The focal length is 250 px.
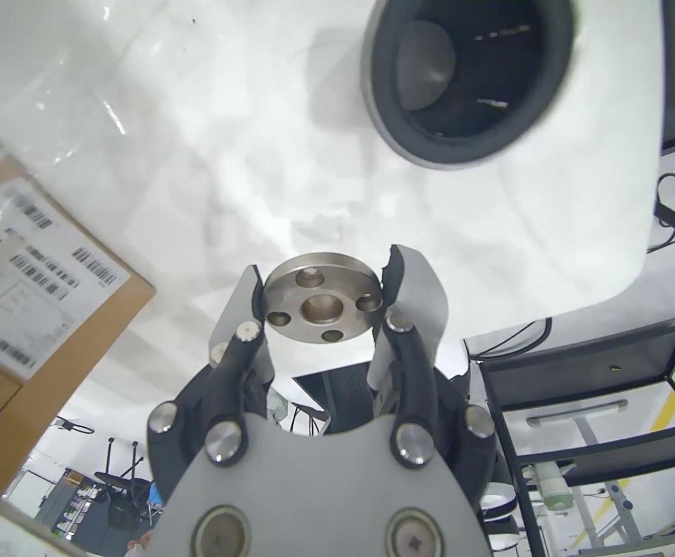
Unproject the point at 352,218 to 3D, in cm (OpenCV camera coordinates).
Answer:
(1.7, -3.2, 15.9)

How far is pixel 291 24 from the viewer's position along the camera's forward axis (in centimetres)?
10.4

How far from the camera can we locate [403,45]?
4.12 inches

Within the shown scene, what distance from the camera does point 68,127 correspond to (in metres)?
0.14

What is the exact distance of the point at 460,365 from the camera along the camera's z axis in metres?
0.62

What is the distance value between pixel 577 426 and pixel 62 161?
81.62 inches

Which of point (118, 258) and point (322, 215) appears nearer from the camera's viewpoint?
point (322, 215)

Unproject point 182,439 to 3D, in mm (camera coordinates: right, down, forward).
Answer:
(-36, 43, 63)

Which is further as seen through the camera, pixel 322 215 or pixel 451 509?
pixel 322 215

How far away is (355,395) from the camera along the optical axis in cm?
67.0

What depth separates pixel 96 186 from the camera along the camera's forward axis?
167mm

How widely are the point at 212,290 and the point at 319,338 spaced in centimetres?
13.2

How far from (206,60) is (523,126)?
0.14 m

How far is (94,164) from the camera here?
0.515ft

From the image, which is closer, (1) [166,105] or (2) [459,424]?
(2) [459,424]

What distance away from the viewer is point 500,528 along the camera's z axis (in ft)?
4.63

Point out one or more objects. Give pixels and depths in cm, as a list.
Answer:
- round metal flange (322, 305): 11.9 cm

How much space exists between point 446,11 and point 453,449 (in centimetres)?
14.3
